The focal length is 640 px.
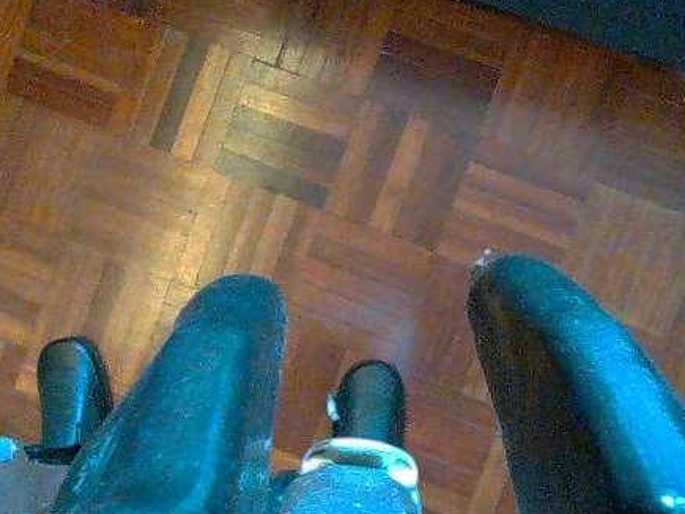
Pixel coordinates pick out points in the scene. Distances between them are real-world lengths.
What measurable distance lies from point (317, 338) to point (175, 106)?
29.7cm

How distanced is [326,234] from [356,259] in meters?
0.042

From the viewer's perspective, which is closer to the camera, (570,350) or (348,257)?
(570,350)

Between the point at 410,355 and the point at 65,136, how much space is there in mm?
451

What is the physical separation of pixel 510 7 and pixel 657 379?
628 millimetres

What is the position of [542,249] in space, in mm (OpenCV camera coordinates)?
(213, -7, 670)

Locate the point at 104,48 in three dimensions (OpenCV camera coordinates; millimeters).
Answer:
(-263, -231, 713)

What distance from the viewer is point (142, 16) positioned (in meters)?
0.708

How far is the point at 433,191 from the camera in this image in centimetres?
67.7

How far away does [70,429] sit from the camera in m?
0.631

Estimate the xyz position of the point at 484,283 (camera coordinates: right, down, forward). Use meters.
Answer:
(0.022, 0.004, 0.097)

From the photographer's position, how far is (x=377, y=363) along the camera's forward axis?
679mm

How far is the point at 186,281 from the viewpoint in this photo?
706 mm

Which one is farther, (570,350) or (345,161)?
(345,161)

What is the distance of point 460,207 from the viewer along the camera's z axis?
2.213ft

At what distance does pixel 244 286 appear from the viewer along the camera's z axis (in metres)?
0.088

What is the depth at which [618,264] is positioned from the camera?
0.664 m

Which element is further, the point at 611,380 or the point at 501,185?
the point at 501,185

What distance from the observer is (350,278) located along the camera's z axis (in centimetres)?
68.7

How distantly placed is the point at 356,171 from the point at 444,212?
10.4 cm

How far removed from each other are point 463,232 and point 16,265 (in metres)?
0.498
